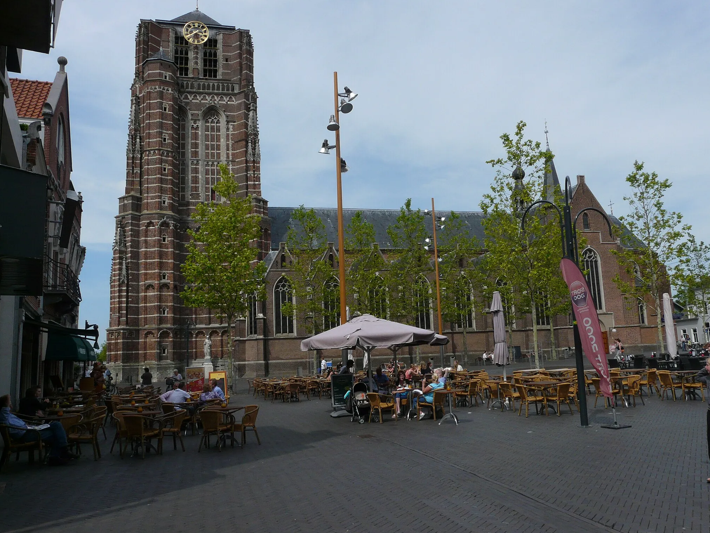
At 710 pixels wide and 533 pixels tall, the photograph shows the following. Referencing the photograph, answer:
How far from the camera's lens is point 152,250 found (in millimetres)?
44672

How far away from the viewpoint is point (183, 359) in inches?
1781

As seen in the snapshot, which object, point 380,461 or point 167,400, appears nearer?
point 380,461

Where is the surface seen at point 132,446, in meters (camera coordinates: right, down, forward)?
(-4.14, 3.35, 9.85)

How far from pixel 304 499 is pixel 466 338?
125ft

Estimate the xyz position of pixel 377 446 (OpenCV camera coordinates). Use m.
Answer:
(0.40, 3.27, 9.60)

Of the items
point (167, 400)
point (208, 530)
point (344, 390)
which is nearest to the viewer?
point (208, 530)

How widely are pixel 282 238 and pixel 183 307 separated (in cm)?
1055

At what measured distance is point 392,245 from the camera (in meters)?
39.7

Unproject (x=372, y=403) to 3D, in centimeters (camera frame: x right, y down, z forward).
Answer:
(41, 331, 1278)

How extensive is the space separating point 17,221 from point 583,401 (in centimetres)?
1025

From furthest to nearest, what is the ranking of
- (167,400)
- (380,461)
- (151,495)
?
1. (167,400)
2. (380,461)
3. (151,495)

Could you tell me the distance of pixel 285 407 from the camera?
58.3 ft

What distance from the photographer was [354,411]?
13.4m

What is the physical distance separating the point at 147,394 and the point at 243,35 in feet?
141

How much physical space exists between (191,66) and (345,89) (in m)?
40.8

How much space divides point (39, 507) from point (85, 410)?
5.03 meters

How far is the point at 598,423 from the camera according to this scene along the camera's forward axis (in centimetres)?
1089

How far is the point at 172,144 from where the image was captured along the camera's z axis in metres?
46.3

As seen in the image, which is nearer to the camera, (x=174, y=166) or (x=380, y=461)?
(x=380, y=461)

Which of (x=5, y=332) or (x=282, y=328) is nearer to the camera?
(x=5, y=332)

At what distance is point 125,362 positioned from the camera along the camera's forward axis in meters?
42.9

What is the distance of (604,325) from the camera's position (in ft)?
142
